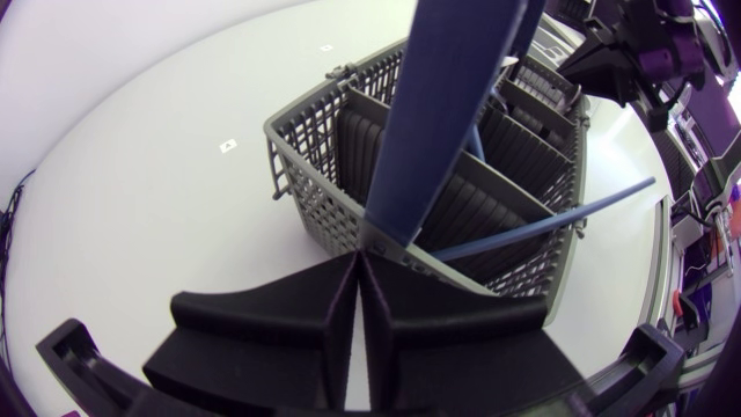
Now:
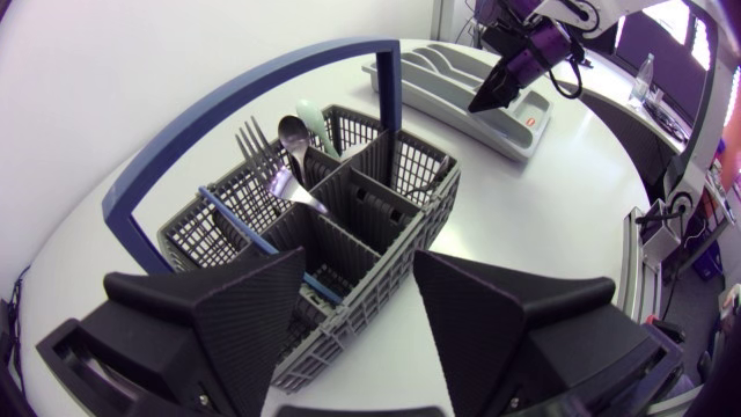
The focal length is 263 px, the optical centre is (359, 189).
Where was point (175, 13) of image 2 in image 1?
out of view
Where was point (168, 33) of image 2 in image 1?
out of view
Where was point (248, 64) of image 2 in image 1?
out of view
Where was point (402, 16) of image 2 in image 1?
out of view
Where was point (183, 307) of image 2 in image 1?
on the gripper
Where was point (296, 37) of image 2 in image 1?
out of view
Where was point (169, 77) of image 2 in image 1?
out of view
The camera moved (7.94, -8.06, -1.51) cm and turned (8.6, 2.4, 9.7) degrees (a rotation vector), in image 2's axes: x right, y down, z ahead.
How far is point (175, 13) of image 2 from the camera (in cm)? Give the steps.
Match in image 1: out of view, so can't triangulate
Depth by eye ≈ 36.6 cm
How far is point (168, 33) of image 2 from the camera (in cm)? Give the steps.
Match in image 1: out of view, so can't triangulate
Depth by eye ≈ 38.1 cm
